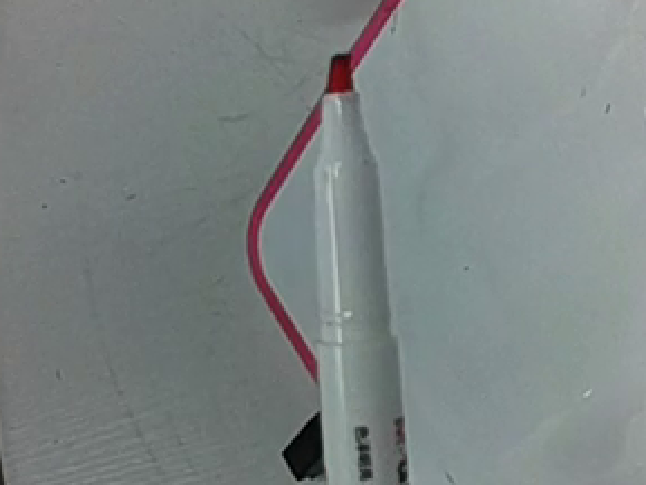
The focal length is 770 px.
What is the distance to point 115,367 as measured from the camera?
321mm

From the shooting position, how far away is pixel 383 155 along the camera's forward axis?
0.252m

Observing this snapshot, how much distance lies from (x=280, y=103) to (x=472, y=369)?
0.660 feet

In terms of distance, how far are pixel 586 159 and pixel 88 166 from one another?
25.8cm

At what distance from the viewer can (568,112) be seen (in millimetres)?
204

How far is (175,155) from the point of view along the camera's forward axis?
37.6cm

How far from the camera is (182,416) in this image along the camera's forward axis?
1.012ft

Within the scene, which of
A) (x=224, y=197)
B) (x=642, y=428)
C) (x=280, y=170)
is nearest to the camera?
(x=642, y=428)

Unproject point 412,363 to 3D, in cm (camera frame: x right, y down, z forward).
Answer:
(2.9, 4.0, 25.0)

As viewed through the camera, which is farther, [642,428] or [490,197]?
[490,197]

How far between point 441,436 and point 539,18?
0.135m

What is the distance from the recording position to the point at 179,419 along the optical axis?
12.12 inches

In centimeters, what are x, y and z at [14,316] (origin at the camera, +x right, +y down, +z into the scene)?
(-14.3, 3.3, 33.5)

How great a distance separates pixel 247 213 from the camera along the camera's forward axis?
0.356m

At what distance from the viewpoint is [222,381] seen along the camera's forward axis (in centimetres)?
31.6

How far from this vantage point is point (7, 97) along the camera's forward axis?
40.5 centimetres

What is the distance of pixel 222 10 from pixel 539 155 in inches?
10.55

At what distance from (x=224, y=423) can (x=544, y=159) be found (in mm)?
170

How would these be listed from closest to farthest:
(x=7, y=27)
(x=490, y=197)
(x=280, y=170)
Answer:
(x=490, y=197)
(x=280, y=170)
(x=7, y=27)

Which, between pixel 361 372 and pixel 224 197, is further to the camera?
pixel 224 197

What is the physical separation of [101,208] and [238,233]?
0.230 ft

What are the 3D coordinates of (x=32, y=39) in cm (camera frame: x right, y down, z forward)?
(-17.4, -12.1, 42.7)

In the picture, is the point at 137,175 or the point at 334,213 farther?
the point at 137,175
